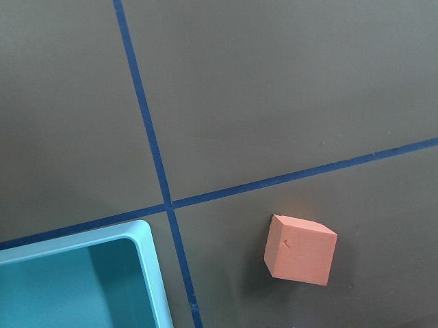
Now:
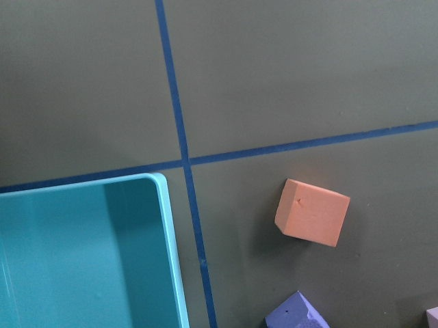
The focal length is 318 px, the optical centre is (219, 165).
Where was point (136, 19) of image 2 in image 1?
[106, 65]
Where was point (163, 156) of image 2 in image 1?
[145, 202]
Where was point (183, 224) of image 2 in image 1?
[170, 269]
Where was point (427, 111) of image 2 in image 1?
[409, 135]
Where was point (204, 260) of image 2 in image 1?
[195, 304]
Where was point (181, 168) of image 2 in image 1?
[164, 212]
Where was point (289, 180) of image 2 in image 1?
[275, 216]
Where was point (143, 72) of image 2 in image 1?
[117, 118]
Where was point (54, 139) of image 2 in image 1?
[31, 193]
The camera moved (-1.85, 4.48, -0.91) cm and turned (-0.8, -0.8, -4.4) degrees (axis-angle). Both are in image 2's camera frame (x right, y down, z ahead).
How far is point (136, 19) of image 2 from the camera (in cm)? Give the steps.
In image 1: (106, 65)
Lens distortion: small
Corrected for the turn = (106, 65) rotated by (0.8, 0.8, 4.4) degrees = (119, 52)
Parallax in y = 52 − 19 = 33 px
Pixels from centre = 52 − 165 = -113 px
Depth = (focal length × move down − pixels from centre × move ahead) / parallax = (318 × 4.48 − (-113) × (-0.91)) / 33 = (1424.64 − 102.83) / 33 = 1321.81 / 33 = 40.1 cm
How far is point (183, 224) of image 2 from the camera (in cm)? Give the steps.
In image 1: (170, 269)
Lens distortion: small
Corrected for the turn = (170, 269) rotated by (0.8, 0.8, 4.4) degrees = (167, 260)
Parallax in y = 260 − 224 = 36 px
Pixels from centre = 260 − 165 = 95 px
Depth = (focal length × move down − pixels from centre × move ahead) / parallax = (318 × 4.48 − 95 × (-0.91)) / 36 = (1424.64 − (-86.45)) / 36 = 1511.09 / 36 = 42.0 cm
